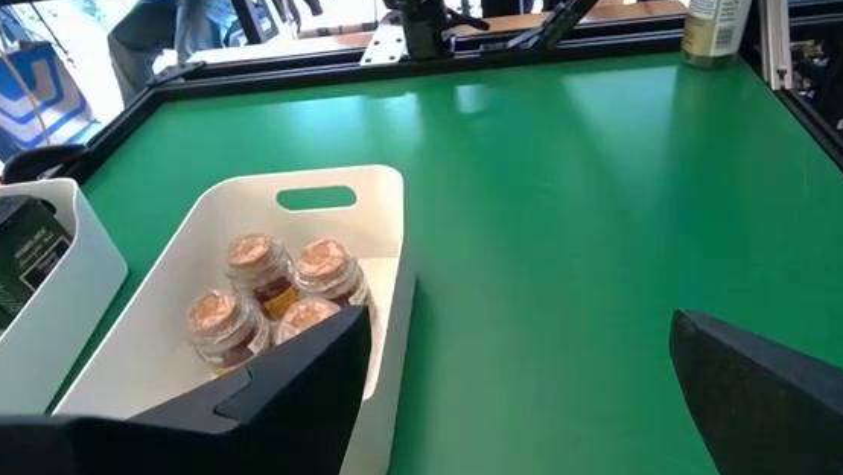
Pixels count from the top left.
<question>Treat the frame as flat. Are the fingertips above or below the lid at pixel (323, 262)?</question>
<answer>Below.</answer>
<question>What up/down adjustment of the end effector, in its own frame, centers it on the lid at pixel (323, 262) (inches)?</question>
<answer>Down by 2.1 inches.</answer>
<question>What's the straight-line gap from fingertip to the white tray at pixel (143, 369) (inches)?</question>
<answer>About 9.6 inches.</answer>
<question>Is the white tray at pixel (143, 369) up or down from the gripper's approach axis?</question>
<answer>Down.</answer>
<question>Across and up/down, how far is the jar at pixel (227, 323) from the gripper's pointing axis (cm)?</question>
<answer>Left by 14.1 centimeters / down by 7.7 centimeters.</answer>
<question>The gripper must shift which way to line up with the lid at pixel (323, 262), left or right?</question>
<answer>Left.</answer>
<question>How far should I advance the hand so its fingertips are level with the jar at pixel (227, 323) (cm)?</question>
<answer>About 14.3 centimeters.</answer>
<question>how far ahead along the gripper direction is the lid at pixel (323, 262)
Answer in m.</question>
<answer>About 0.173 meters.</answer>
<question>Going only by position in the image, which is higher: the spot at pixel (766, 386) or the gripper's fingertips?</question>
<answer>The gripper's fingertips.</answer>
